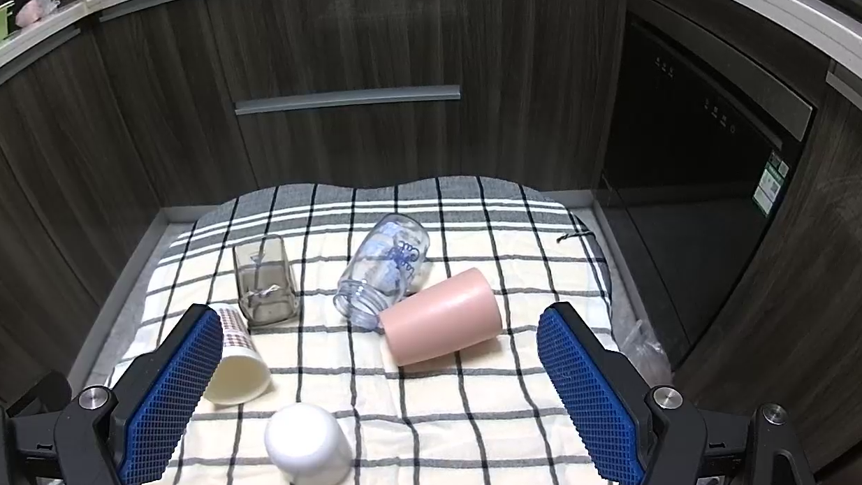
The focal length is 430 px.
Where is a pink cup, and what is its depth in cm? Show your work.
Location: (452, 314)
Opposite edges: (387, 343), (495, 297)
Size in the image = √((495 - 387)² + (343 - 297)²) = 117 px
Actual size ≈ 10.8 cm
Depth = focal length × actual size / size in the image = 430 × 10.8 / 117 = 39.7 cm
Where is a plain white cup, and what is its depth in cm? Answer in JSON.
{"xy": [304, 439], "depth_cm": 29.4}
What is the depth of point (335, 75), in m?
1.03
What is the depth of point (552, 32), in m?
0.91
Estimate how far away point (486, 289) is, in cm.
38.7
